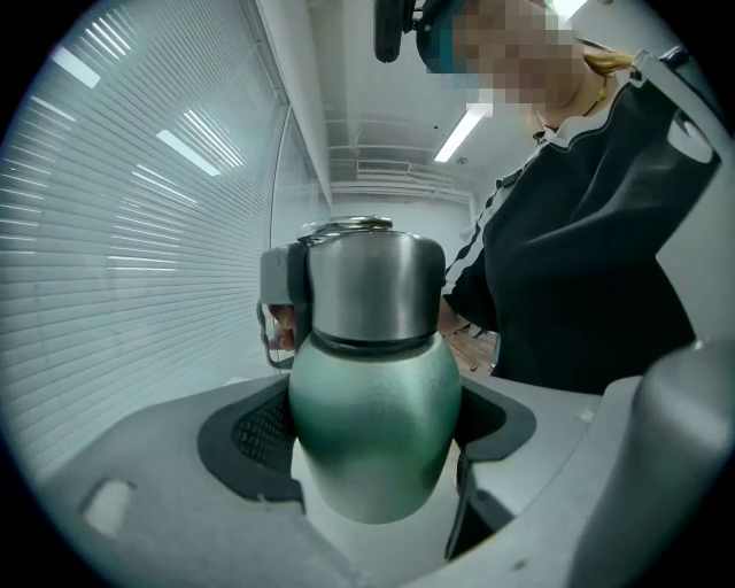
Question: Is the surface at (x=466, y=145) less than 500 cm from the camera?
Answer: Yes

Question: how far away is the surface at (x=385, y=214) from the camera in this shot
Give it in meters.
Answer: Measured from the camera, the surface at (x=385, y=214) is 3.303 m away.

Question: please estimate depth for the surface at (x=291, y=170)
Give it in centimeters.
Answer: The distance from the camera to the surface at (x=291, y=170) is 108.0 cm.

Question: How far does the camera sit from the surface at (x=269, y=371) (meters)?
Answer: The camera sees the surface at (x=269, y=371) at a depth of 0.817 m.

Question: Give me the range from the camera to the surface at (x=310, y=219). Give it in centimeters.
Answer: The range from the camera to the surface at (x=310, y=219) is 174.7 cm.

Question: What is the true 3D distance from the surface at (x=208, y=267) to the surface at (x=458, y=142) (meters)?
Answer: The distance of the surface at (x=208, y=267) from the surface at (x=458, y=142) is about 2.787 m.

